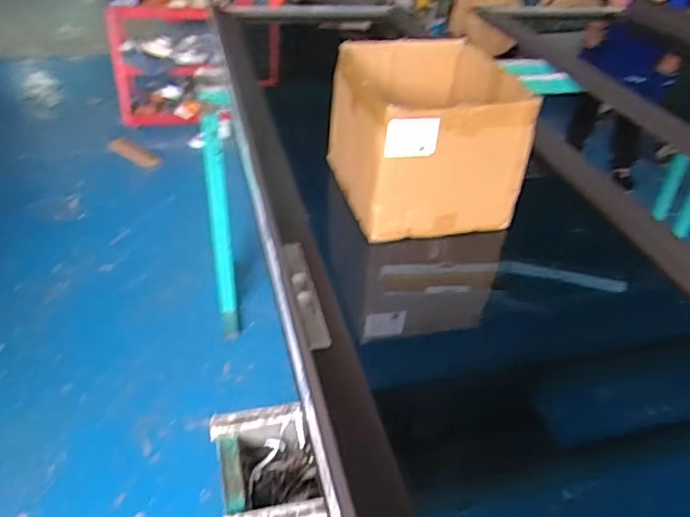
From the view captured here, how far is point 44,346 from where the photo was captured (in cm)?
205.4

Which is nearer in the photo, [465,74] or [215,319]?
[465,74]

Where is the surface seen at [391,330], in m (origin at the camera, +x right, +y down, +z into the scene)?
(0.096, 0.149, 1.203)

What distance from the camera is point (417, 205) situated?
1030 millimetres

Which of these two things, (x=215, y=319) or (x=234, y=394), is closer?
(x=234, y=394)

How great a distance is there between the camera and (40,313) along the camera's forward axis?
2.199 meters

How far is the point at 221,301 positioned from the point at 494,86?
4.157 ft

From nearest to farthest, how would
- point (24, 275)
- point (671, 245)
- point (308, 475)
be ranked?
1. point (308, 475)
2. point (671, 245)
3. point (24, 275)

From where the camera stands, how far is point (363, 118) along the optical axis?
994 millimetres

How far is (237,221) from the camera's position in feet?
6.654

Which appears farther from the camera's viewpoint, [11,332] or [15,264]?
[15,264]

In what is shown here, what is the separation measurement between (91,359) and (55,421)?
0.259 metres

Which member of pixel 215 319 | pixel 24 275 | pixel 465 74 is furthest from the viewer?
pixel 24 275

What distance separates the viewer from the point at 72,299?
7.400ft

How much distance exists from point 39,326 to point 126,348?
381mm

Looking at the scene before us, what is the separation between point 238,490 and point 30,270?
6.820ft

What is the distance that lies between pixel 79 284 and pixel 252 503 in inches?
73.62

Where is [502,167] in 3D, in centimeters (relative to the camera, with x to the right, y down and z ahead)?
(27.2, -15.7, 101.5)

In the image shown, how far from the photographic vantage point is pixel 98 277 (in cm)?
234.8

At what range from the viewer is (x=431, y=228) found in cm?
107.6

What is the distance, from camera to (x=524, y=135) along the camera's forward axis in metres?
0.981

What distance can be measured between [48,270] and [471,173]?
6.548ft

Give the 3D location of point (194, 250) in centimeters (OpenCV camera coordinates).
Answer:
(-62.1, -3.2, 241.2)
